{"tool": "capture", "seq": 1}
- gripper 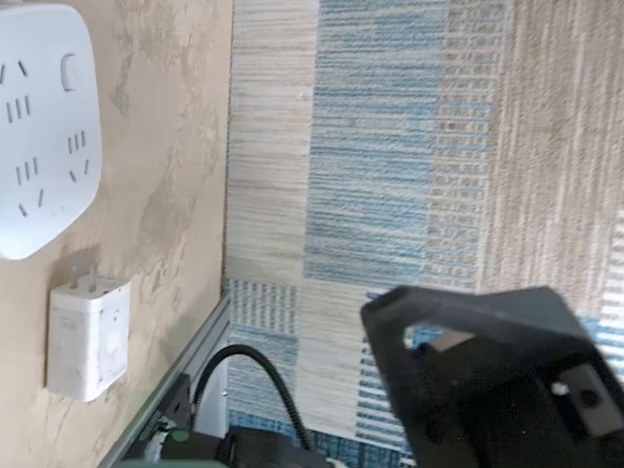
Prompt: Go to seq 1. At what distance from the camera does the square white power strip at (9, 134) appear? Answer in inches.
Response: Around 7.2 inches

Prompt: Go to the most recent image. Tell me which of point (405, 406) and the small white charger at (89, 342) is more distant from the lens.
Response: The small white charger at (89, 342)

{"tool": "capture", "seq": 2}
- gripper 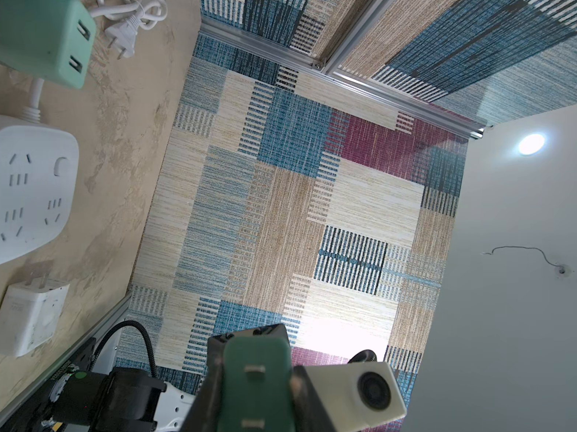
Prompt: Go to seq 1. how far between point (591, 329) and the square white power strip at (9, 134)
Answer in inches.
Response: Around 27.5 inches

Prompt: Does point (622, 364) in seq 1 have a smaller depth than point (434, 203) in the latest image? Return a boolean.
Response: True

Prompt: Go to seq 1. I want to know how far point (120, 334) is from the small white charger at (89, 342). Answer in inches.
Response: Around 1.3 inches

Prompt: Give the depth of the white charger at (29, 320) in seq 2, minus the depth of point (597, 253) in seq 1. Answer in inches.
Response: -19.7 inches

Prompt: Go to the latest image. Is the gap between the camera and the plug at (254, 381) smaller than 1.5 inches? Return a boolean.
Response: False

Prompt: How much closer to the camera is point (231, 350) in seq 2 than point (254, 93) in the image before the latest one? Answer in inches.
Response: 23.6 inches

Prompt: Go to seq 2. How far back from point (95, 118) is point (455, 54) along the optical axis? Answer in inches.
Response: Around 13.7 inches

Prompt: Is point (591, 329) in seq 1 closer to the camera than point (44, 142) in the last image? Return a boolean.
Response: False

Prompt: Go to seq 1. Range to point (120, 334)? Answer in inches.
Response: Around 12.0 inches

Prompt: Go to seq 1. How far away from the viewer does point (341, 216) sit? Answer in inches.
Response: Around 28.4 inches

